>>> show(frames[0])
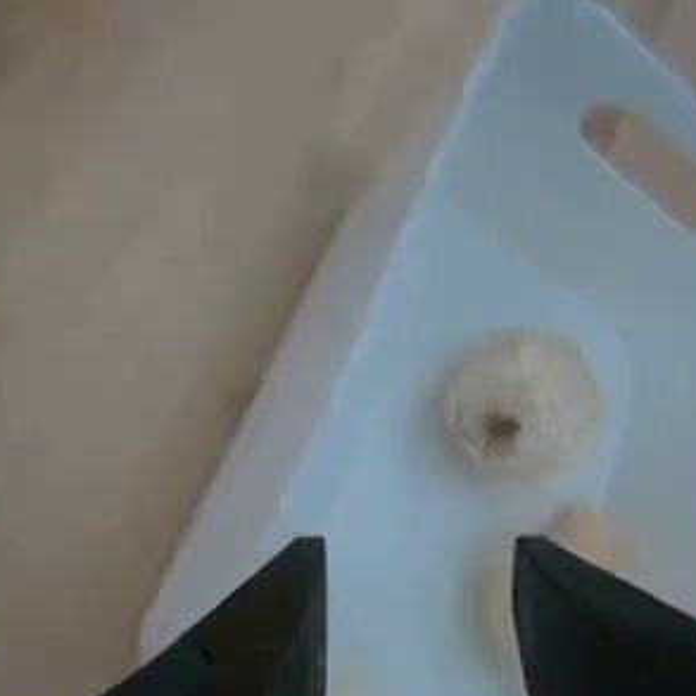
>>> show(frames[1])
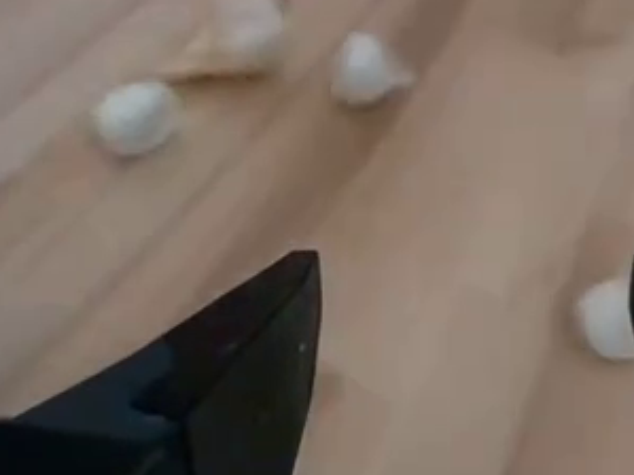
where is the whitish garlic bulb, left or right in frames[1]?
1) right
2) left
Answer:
2
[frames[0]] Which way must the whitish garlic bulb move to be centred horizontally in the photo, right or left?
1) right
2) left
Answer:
2
